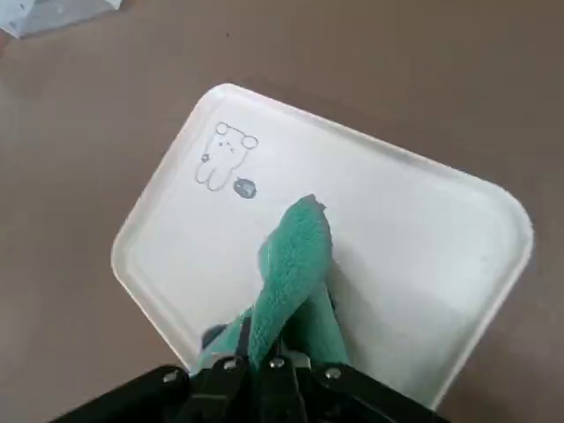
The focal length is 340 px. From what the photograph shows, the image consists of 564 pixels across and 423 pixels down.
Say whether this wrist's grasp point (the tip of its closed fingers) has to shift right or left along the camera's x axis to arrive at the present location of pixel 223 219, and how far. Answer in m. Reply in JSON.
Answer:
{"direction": "left", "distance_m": 0.044}

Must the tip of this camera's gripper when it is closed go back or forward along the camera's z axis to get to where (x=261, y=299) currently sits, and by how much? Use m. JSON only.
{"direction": "back", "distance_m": 0.019}

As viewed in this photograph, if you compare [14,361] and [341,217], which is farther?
[14,361]

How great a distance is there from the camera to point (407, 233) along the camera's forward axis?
0.725ft

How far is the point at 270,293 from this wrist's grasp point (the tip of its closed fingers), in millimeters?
30

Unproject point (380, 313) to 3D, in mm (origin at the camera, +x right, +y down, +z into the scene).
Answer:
(61, 63, 214)

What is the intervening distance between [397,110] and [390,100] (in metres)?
0.01

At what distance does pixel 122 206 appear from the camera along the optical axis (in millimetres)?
376

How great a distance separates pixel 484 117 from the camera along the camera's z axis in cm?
22.0

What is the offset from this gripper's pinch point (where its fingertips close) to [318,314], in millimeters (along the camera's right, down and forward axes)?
(26, -5, 10)

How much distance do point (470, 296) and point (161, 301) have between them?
0.812 ft

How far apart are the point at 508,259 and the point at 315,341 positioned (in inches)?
4.71

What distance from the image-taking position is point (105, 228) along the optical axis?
379mm

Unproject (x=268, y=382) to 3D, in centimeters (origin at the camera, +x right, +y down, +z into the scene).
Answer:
(-0.4, 4.8, 9.5)

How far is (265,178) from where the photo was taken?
0.29 m

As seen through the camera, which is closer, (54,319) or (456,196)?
(456,196)

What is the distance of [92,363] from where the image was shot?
1.077 ft

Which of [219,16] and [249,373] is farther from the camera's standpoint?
[219,16]

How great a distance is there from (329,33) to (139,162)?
242 millimetres

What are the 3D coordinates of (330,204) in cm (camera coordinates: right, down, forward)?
(3.6, -0.7, 25.5)

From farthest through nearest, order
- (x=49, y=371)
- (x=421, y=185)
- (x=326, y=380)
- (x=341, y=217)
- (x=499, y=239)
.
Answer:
1. (x=49, y=371)
2. (x=341, y=217)
3. (x=421, y=185)
4. (x=499, y=239)
5. (x=326, y=380)

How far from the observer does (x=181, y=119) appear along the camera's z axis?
0.37 metres

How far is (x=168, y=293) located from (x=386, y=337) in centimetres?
19.4

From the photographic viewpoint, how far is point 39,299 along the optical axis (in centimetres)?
40.3

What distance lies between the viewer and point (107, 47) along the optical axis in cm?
50.4

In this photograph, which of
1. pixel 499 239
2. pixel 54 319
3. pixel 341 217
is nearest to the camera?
pixel 499 239

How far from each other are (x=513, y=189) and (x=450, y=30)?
13.1cm
